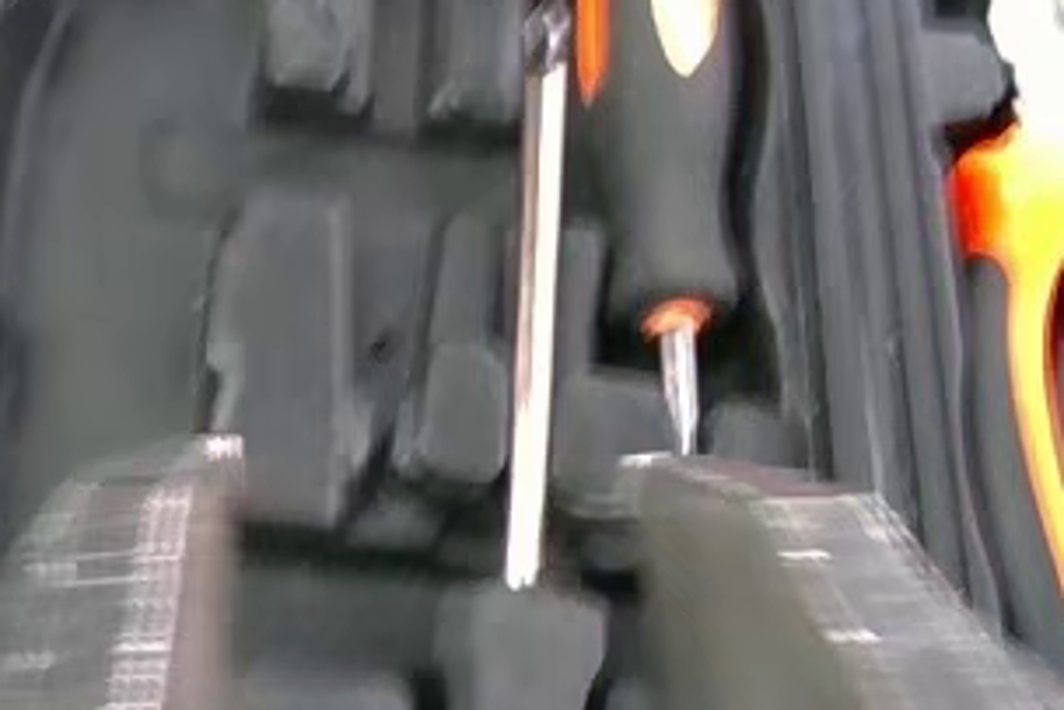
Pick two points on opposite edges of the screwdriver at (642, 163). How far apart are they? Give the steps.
Actual span ≈ 1.9 cm
Opposite edges: (592, 165), (725, 160)
Apparent span = sqrt((725 - 592)^2 + (165 - 160)^2) = 133 px
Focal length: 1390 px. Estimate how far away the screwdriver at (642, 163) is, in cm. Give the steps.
Depth = focal length * actual span / apparent span = 1390 * 1.9 / 133 = 19.9 cm
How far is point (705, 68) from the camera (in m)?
0.21
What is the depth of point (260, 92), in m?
0.22
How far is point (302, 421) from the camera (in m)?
0.19
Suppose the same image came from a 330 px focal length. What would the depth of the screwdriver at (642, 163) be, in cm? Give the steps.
Depth = focal length * actual span / apparent span = 330 * 1.9 / 133 = 4.7 cm
